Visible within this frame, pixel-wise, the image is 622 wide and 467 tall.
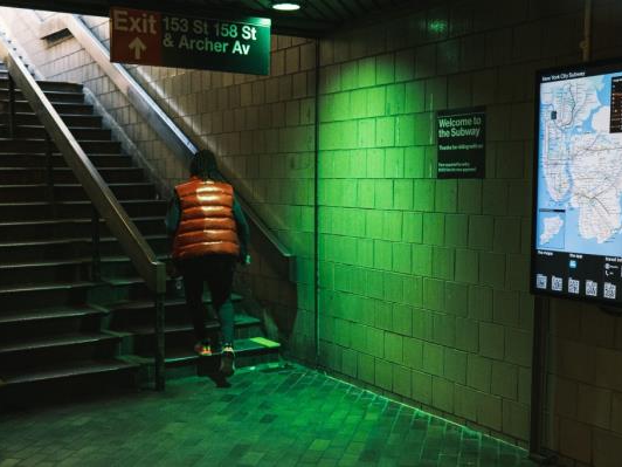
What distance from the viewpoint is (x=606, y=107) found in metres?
3.75

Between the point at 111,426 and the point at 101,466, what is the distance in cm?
71

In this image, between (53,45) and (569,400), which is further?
(53,45)

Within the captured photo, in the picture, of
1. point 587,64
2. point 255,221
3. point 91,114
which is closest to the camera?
point 587,64

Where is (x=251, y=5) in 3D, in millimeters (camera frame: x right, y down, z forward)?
(-456, -1762, 5613)

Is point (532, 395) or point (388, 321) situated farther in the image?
point (388, 321)

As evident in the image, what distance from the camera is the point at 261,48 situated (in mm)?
5727

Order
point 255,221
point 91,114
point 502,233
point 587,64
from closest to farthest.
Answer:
point 587,64
point 502,233
point 255,221
point 91,114

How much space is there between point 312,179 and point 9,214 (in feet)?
10.6

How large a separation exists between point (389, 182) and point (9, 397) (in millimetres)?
3296

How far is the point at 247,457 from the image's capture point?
178 inches

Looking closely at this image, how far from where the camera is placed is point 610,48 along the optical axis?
4016 millimetres

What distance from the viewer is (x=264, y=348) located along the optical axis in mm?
6789

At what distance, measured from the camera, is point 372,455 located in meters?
4.57

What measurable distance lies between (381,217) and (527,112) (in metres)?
1.63

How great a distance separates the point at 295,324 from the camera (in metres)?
6.93

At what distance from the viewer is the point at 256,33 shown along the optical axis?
5.71 metres

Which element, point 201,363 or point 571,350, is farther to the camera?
point 201,363

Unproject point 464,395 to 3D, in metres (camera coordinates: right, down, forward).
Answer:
(1.09, 1.14, 5.15)

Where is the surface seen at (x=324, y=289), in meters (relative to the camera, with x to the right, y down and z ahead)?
(0.12, 0.51, 6.60)

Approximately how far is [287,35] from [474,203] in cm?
254

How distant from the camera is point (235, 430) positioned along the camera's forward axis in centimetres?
501

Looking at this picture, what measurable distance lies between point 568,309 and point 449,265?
1064mm
